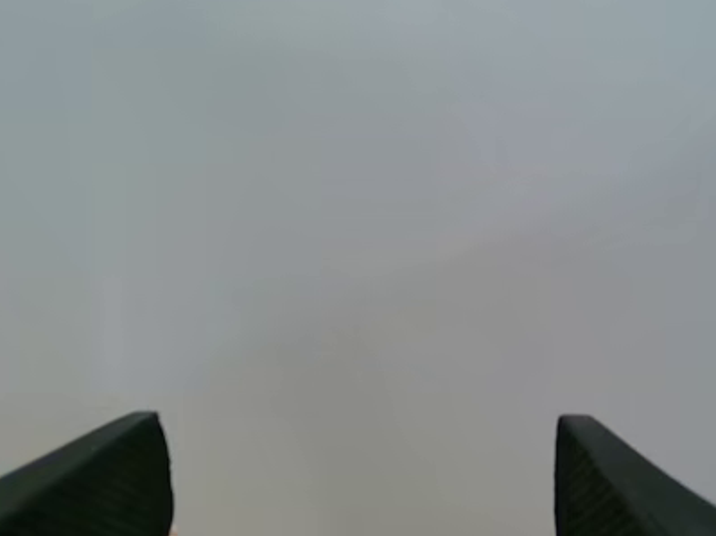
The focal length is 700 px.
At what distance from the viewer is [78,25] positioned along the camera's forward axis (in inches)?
11.12

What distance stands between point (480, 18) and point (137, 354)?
247mm

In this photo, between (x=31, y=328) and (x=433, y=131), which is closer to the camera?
(x=433, y=131)

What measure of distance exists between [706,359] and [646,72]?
118 mm

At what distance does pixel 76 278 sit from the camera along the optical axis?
35.9cm

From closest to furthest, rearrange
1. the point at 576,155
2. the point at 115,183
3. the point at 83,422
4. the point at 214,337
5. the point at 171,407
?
the point at 576,155
the point at 115,183
the point at 214,337
the point at 171,407
the point at 83,422

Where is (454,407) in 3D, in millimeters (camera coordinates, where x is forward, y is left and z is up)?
(318, -45, -64)

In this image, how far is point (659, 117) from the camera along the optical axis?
8.72 inches

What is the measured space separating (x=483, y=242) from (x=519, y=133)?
0.048 metres

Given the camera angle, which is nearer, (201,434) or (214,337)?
(214,337)

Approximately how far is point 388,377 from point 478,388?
4.2 cm

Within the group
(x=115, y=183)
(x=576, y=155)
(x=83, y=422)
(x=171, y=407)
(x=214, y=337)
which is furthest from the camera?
(x=83, y=422)

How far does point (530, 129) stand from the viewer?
0.786 feet

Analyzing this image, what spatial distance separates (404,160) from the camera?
0.263 metres

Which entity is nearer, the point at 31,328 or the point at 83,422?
the point at 31,328

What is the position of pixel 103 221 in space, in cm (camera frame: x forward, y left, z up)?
(33.3, 11.5, 2.2)

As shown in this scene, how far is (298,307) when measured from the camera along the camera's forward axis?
319mm

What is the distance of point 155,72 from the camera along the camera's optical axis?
0.281 meters

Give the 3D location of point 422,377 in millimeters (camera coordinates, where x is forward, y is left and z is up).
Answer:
(315, -30, -49)

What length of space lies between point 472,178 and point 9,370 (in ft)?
0.985

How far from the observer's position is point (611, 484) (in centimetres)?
8.4

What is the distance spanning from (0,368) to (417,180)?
28.5 cm

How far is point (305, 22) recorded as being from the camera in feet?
0.816
